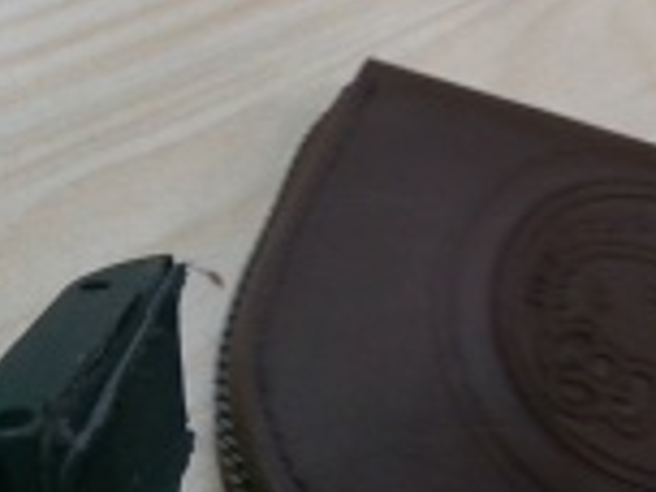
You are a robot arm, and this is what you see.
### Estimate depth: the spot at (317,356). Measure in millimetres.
approx. 126 millimetres

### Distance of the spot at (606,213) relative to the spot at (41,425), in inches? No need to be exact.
approx. 4 inches

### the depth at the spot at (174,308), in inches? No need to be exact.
approx. 4 inches

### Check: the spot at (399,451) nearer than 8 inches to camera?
yes

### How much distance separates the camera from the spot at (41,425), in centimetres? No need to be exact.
approx. 7 centimetres

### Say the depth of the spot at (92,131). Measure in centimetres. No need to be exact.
approx. 17 centimetres

